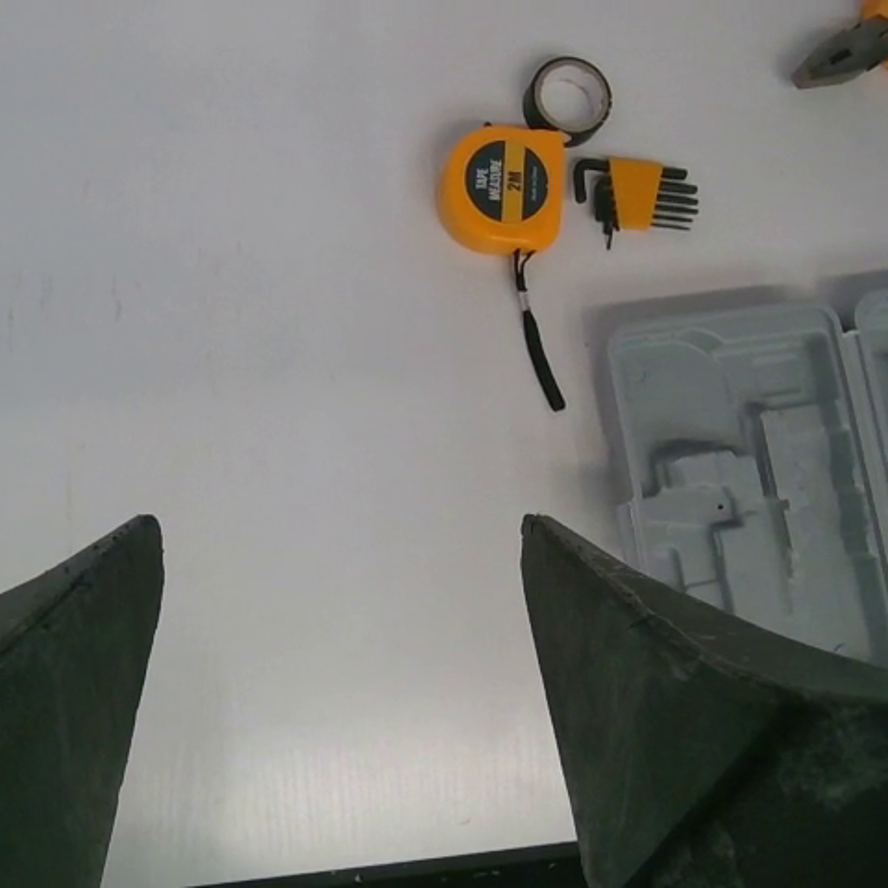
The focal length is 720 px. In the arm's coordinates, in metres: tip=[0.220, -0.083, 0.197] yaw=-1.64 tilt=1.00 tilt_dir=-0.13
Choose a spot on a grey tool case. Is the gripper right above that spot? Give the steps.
Grey tool case: at (779, 433)
Going straight down, the gripper lands at: (307, 534)
Offset right in the picture ≈ 0.227 m
Offset up in the picture ≈ 0.047 m
Picture right, in the arm's axes = (cos(yaw), sin(yaw)) = (cos(-1.64), sin(-1.64)) = (-0.069, -0.998)
Picture up, in the arm's axes = (-sin(yaw), cos(yaw)) = (0.998, -0.069)
Move = offset right * picture right + offset up * picture up = 0.227 * (-0.069, -0.998) + 0.047 * (0.998, -0.069) = (0.031, -0.230) m
Goal = tip + move = (0.220, -0.083) + (0.031, -0.230) = (0.251, -0.313) m
Length of the move = sqrt(0.031^2 + (-0.230)^2) = 0.232 m
Lined up (within 0.02 m)? 0.232 >= 0.02, so no
